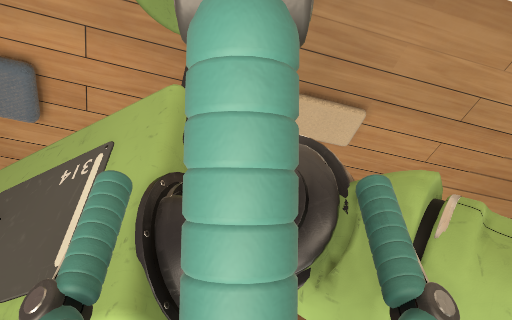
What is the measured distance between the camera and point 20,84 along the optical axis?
1544 mm

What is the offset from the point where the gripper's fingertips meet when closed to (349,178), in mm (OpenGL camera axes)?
(55, -22, -81)

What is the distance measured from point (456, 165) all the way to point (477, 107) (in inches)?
14.82

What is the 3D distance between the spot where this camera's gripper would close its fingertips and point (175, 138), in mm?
188

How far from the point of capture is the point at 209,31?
4.2cm

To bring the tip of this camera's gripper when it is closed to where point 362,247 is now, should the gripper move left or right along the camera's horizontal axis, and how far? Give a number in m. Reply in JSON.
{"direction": "right", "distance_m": 0.056}

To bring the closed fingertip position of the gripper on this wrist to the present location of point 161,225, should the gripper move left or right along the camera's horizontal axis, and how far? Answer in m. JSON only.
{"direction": "left", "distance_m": 0.054}

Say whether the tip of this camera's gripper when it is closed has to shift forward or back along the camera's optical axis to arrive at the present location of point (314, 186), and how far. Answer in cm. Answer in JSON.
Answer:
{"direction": "forward", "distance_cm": 7.6}

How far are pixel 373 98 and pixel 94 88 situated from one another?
1199 millimetres

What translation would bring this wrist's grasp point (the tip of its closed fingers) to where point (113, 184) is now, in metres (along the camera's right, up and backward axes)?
(-0.048, -0.021, -0.009)

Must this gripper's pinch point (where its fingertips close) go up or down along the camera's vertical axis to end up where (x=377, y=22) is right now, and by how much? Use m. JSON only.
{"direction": "up", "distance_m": 0.499}

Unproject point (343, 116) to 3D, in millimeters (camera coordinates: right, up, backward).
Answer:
(383, 190, -1704)

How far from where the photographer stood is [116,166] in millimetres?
306

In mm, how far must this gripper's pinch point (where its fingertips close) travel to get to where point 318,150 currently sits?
102

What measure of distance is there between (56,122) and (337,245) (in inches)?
73.43

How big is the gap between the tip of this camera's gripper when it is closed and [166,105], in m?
0.215

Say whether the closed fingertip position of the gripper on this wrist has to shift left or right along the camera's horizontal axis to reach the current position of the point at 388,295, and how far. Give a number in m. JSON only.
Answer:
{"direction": "right", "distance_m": 0.044}

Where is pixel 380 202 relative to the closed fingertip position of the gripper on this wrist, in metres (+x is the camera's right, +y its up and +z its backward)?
(0.048, -0.027, -0.007)

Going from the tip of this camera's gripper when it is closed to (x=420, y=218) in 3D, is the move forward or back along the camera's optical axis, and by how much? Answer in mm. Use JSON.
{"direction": "forward", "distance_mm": 57}

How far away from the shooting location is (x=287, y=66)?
0.144 ft
